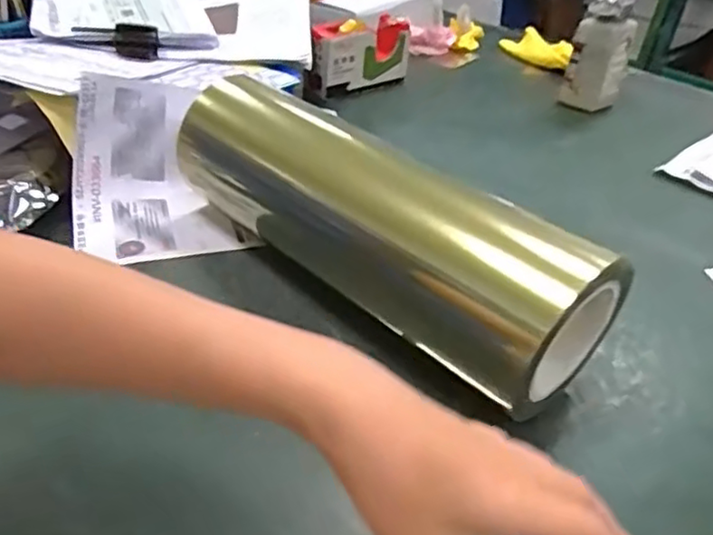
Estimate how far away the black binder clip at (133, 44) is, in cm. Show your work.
Opposite edges: (112, 41), (159, 41)
Actual size: about 5.4 cm
Size in pixels = 159 - 112 = 47 px
Focal length: about 640 px
Depth = focal length * actual size / size in pixels = 640 * 5.4 / 47 = 73.5 cm
